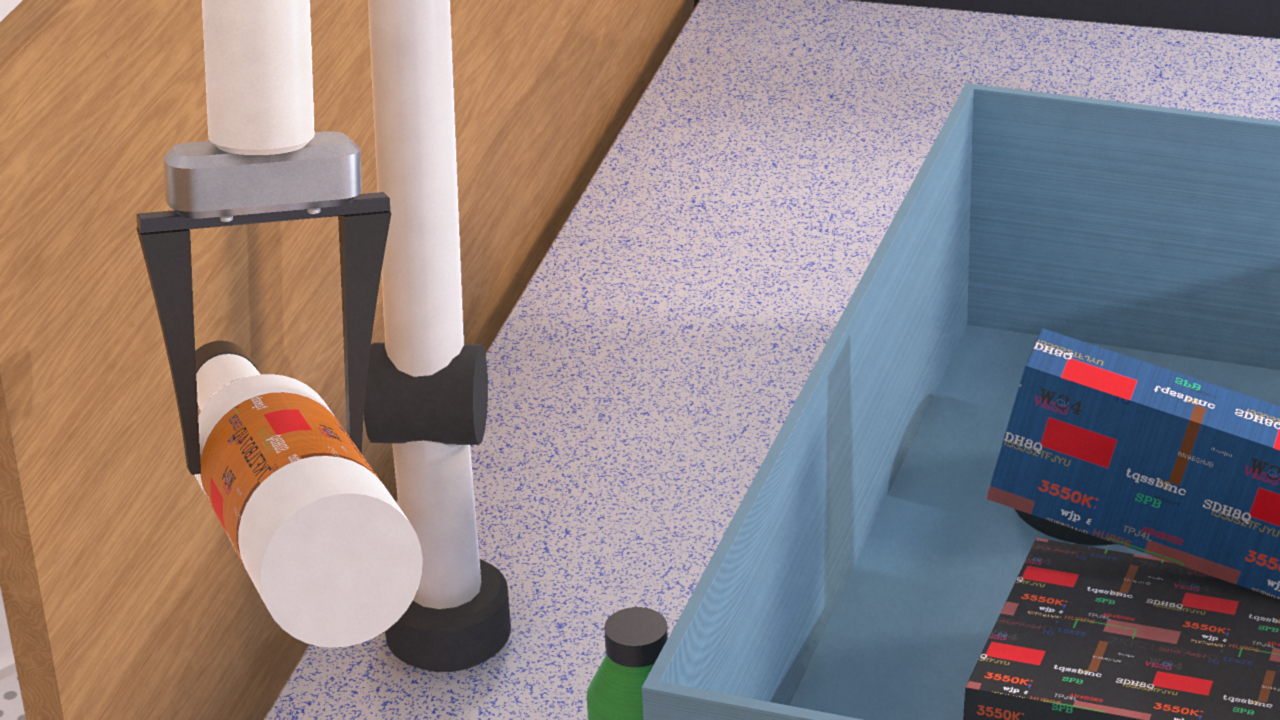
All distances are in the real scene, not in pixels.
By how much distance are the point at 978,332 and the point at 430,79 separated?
20.59 inches

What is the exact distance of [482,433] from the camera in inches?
60.05

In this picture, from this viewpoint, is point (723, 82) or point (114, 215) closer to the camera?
point (114, 215)

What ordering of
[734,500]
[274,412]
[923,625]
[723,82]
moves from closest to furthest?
1. [274,412]
2. [923,625]
3. [734,500]
4. [723,82]

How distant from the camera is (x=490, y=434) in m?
1.772

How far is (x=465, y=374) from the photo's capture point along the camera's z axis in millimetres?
1494

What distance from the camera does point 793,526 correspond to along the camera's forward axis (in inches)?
58.70

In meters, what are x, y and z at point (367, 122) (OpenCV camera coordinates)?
(-0.152, -0.133, 1.640)

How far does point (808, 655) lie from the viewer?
1.566 metres

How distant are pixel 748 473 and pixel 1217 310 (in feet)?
1.015

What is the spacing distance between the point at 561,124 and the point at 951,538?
490 mm

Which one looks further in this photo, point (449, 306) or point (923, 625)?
point (923, 625)

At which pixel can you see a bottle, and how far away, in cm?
(301, 504), 105.2 cm

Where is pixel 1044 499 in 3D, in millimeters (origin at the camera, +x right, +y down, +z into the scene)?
(209, 72, 1514)

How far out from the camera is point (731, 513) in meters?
1.693

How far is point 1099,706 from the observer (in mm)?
1410

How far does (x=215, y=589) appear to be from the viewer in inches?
59.34

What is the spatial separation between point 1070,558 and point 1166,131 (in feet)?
1.041
